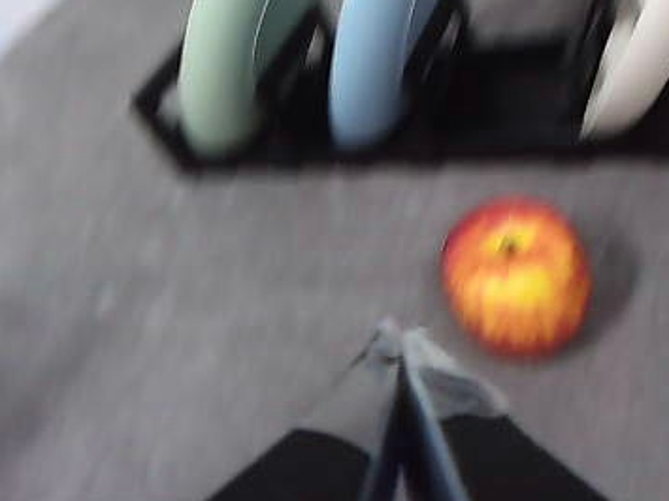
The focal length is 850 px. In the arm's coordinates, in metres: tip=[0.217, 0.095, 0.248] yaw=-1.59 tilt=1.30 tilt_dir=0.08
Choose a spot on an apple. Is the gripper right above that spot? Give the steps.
Apple: at (515, 277)
Going straight down, the gripper lands: below the image
Offset right in the image ~ -0.004 m
Offset up in the image ~ 0.185 m
Image right, in the arm's axes = (cos(yaw), sin(yaw)) = (cos(-1.59), sin(-1.59)) = (-0.019, -1.000)
Image up, in the arm's axes = (-sin(yaw), cos(yaw)) = (1.000, -0.019)
Move = offset right * image right + offset up * image up = -0.004 * (-0.019, -1.000) + 0.185 * (1.000, -0.019) = (0.185, 0.000) m
Target = tip + move = (0.217, 0.095) + (0.185, 0.000) = (0.402, 0.095) m
Distance to move = sqrt(0.185**2 + 0.000**2) = 0.185 m
Lined up (within 0.02 m)? 0.185 >= 0.02, so no
